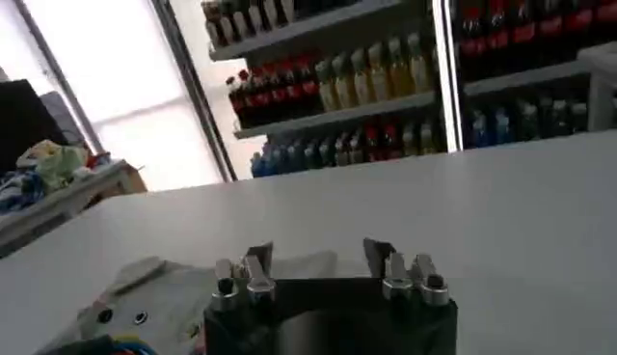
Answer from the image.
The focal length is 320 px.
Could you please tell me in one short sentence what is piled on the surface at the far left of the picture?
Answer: It is a heap of crumpled, multicoloured cloth.
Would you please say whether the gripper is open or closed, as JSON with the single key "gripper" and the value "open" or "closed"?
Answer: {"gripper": "open"}
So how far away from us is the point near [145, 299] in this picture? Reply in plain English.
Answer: Close to 0.36 m.
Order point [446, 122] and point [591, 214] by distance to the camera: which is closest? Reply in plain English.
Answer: Point [591, 214] sits closer.
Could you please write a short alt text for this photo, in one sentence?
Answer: A robot gripper over a white table, with shelves of drinks in the background.
